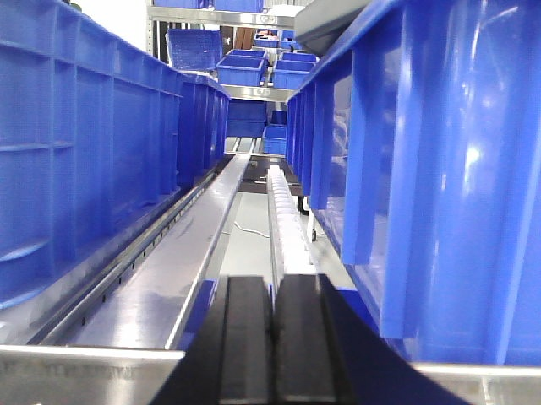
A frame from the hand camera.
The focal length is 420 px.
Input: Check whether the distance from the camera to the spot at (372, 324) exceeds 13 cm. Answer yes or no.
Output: Yes.
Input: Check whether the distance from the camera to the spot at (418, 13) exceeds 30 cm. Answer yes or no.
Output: No.
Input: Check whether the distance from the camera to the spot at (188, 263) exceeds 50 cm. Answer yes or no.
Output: No.
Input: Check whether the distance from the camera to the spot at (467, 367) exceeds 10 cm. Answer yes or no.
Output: Yes.
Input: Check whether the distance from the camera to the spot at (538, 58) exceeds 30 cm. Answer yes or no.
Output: No.
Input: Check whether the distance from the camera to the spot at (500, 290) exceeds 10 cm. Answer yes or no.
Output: Yes.
